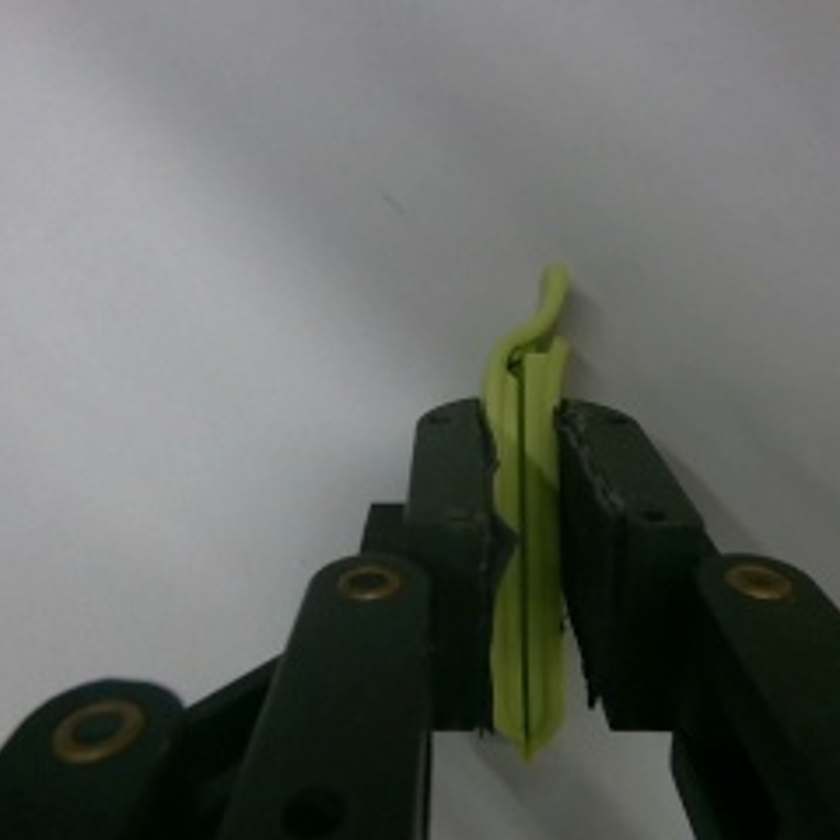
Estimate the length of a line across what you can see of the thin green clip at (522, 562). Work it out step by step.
True size: about 5.5 cm
Endpoints: (519, 747), (527, 323)
Apparent size = sqrt((527 - 519)^2 + (747 - 323)^2) = 424 px
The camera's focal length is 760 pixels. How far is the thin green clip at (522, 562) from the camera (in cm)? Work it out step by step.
Depth = focal length * true size / apparent size = 760 * 5.5 / 424 = 9.9 cm
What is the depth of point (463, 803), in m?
0.105
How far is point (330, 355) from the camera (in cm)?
11.6
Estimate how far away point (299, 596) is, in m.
0.109
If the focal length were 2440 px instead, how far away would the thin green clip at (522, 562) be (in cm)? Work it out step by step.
Depth = focal length * true size / apparent size = 2440 * 5.5 / 424 = 31.7 cm
